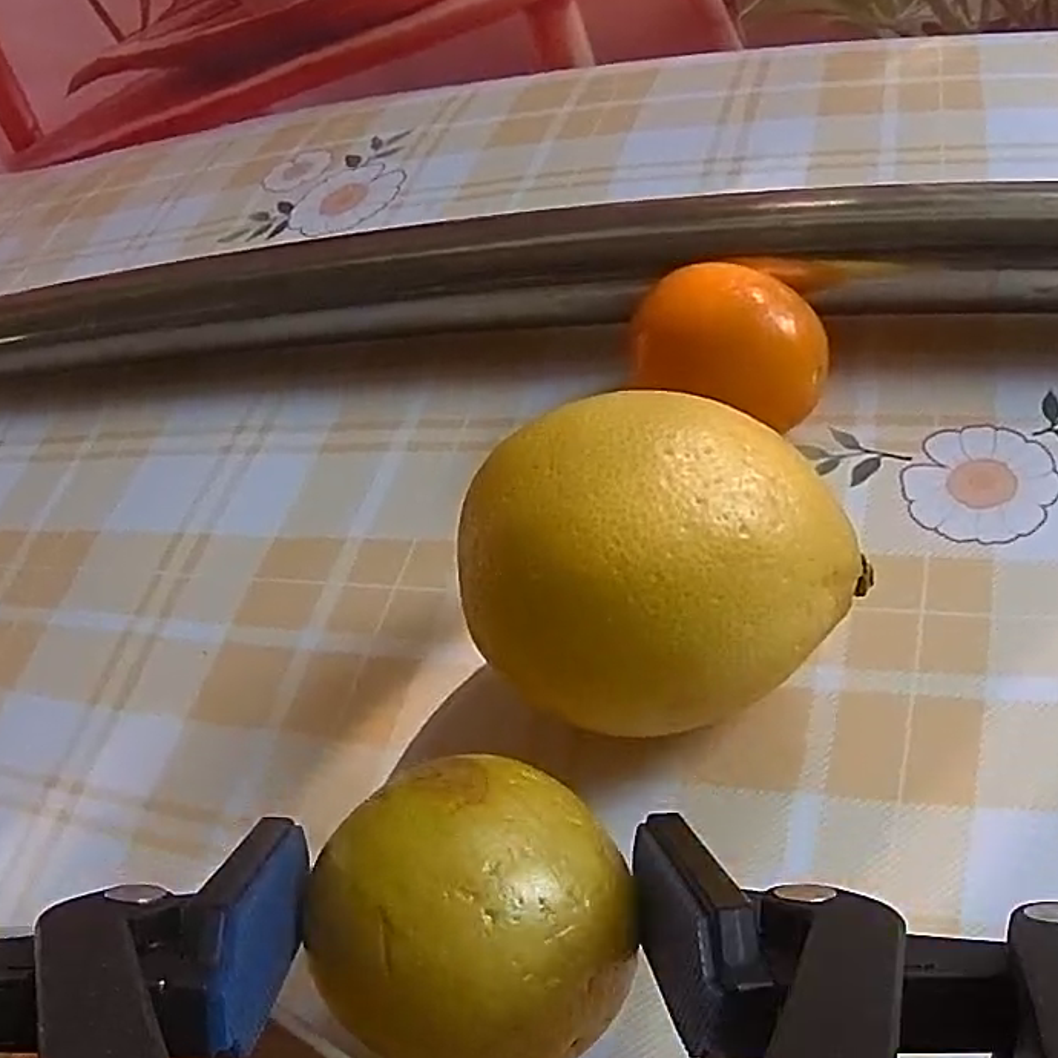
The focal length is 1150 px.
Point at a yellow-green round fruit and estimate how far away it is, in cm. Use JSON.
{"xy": [471, 920], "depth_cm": 11.9}
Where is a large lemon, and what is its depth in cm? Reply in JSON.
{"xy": [652, 560], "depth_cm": 16.0}
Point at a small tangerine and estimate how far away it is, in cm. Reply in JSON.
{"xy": [732, 342], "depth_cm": 21.1}
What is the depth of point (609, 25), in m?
0.617
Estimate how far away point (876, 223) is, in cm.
21.7
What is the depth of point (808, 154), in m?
0.289
